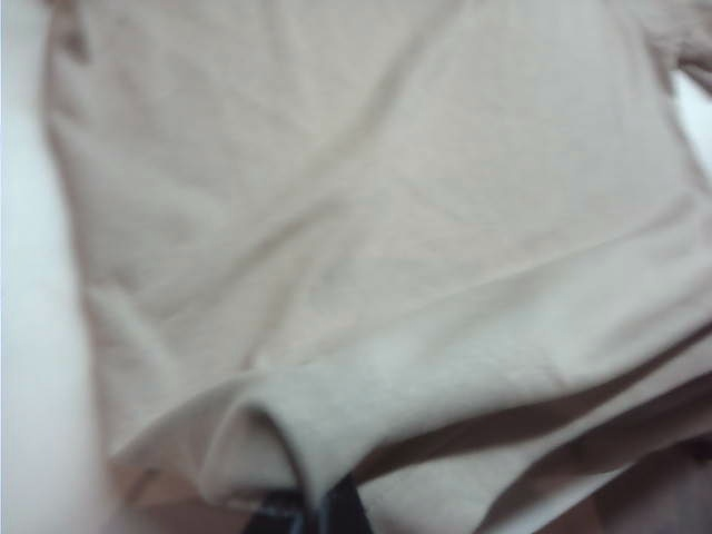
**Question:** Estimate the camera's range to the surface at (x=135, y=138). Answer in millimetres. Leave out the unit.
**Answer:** 208

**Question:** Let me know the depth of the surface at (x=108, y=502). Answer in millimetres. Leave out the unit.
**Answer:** 165

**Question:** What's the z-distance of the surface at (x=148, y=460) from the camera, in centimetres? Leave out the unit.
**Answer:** 17.3

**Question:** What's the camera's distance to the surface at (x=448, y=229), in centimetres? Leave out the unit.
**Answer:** 28.2

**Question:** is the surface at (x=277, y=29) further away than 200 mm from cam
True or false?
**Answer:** true

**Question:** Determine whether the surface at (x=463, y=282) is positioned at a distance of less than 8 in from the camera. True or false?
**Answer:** false

